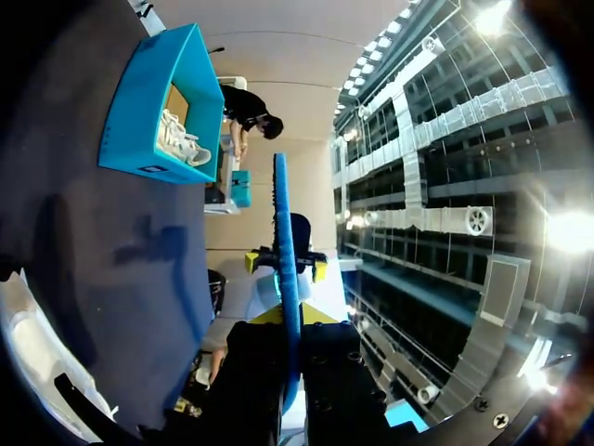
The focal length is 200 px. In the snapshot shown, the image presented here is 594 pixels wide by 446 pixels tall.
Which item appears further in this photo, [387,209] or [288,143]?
[387,209]

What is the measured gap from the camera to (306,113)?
221.5 cm

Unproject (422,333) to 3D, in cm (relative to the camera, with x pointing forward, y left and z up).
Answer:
(369.6, -325.7, -268.1)

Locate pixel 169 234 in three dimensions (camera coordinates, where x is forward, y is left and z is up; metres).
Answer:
(0.511, 0.383, -0.020)

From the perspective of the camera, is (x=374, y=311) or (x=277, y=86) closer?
(x=277, y=86)

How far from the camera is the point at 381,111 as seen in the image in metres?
4.646

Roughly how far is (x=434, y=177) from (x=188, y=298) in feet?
15.644

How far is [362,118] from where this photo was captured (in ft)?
17.769

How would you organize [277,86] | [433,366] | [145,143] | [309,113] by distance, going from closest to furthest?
[145,143], [277,86], [309,113], [433,366]

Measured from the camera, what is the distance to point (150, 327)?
1.129 ft

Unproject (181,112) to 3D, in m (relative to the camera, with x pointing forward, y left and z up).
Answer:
(0.480, 0.370, 0.374)

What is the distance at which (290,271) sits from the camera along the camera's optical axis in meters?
0.087

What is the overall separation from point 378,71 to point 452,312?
21.033 feet

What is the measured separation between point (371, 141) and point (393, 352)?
6549mm

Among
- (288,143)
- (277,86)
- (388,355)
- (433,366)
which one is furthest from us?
(388,355)

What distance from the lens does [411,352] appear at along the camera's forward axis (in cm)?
391.9

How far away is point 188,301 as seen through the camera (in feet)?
2.033

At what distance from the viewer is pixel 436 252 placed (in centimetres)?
369.9

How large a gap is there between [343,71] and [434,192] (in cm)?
329.8

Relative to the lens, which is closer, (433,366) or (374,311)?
(433,366)

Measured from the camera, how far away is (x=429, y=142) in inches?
122.97

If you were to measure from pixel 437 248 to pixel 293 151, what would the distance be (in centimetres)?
383.7

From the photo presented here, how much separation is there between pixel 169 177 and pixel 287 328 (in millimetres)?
507
